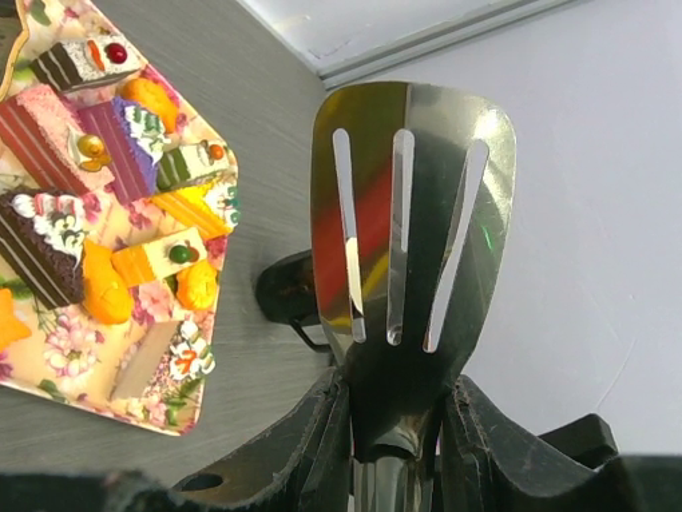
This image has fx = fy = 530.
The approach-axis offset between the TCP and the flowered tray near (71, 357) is 0.119 m.
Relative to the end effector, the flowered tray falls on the left.
